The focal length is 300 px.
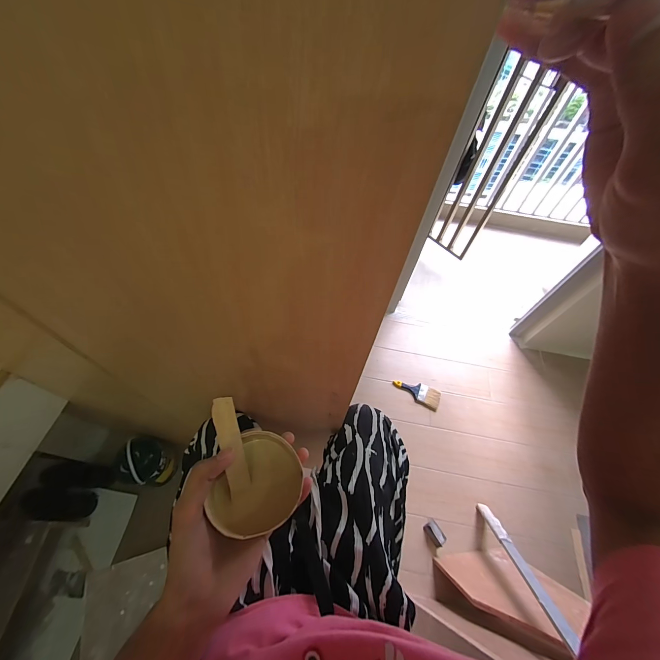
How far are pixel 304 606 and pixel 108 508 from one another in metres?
1.124

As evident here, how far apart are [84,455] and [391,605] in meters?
1.286

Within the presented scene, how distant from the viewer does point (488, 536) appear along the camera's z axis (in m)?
1.205

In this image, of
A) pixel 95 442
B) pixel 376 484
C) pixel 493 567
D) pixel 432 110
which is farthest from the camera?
pixel 95 442

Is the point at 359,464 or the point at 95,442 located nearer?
the point at 359,464

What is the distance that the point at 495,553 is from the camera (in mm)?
1151

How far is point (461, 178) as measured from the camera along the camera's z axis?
163.5 centimetres

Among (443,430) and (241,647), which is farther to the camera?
(443,430)

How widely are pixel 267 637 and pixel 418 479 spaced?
107.1cm

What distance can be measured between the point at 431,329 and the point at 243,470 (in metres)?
1.590

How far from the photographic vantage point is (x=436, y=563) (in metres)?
1.146

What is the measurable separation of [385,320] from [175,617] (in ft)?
5.282

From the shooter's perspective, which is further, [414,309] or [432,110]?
[414,309]

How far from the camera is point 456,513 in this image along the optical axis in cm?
125.9

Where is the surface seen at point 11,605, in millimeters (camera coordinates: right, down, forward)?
(-912, 788, 860)

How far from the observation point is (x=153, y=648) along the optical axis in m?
0.233

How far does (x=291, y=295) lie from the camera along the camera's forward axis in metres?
0.272

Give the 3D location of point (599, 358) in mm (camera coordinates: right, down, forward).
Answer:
(196, 21, 218)

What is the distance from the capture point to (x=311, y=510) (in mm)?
525

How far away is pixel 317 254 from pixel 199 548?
0.814ft

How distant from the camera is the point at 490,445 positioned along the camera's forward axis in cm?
143.0

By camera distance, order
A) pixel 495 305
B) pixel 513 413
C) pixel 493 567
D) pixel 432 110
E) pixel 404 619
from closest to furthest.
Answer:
1. pixel 432 110
2. pixel 404 619
3. pixel 493 567
4. pixel 513 413
5. pixel 495 305

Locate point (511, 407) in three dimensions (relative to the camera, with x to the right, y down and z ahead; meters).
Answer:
(0.885, 0.377, 1.463)
